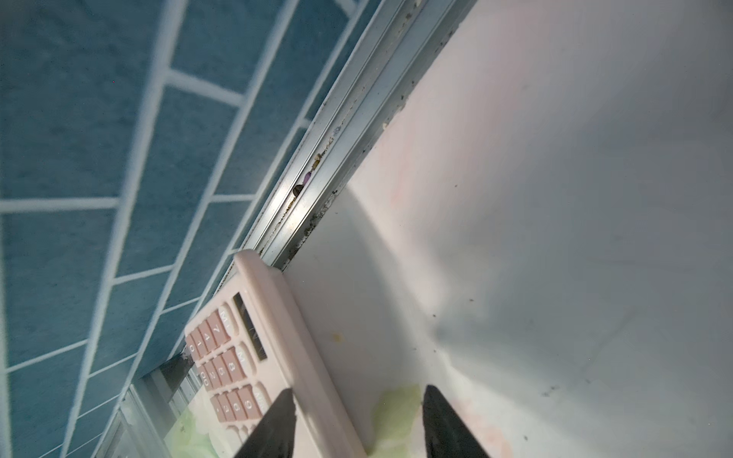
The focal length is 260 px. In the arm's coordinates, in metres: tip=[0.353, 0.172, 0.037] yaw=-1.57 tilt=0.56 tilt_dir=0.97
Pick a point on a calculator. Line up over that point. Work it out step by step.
Calculator: pixel (250, 345)
Spot straight below the gripper: (385, 353)
Gap right in the image ≈ -0.059 m
Gap up in the image ≈ 0.003 m
Image right, in the arm's axes = (cos(yaw), sin(yaw)) = (cos(-1.57), sin(-1.57)) = (0.001, -1.000)
Image up, in the arm's axes = (-sin(yaw), cos(yaw)) = (1.000, 0.001)
Move = gap right × image right + gap up × image up = -0.059 × (0.001, -1.000) + 0.003 × (1.000, 0.001) = (0.003, 0.059) m
Target = tip + move = (0.353, 0.172) + (0.003, 0.059) = (0.356, 0.231) m
Distance to move = √(0.003² + 0.059²) = 0.059 m
Already lined up (within 0.02 m)? 0.059 ≥ 0.02, so no
